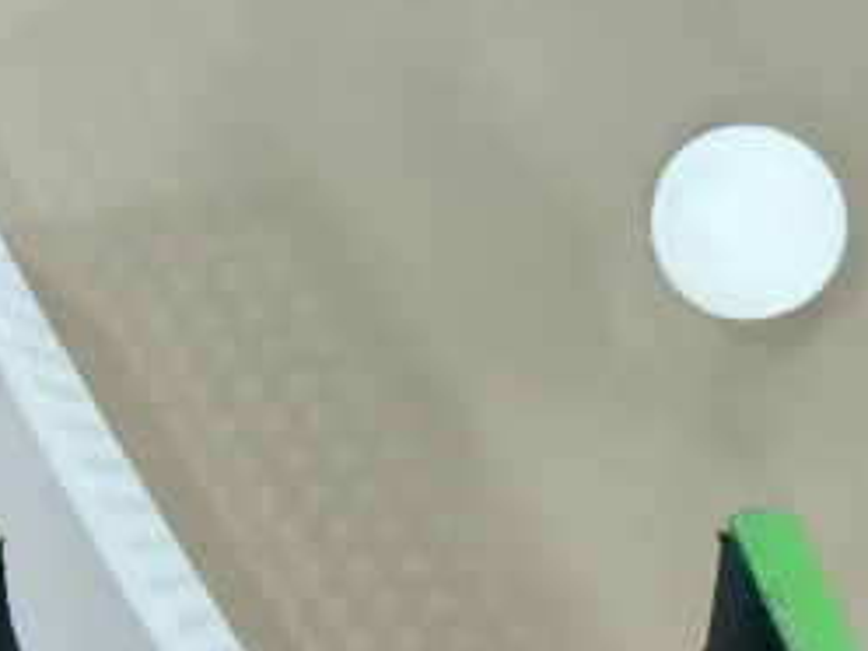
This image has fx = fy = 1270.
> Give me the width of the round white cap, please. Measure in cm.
About 5.4 centimeters.
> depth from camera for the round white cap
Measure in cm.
Maybe 33.6 centimeters.
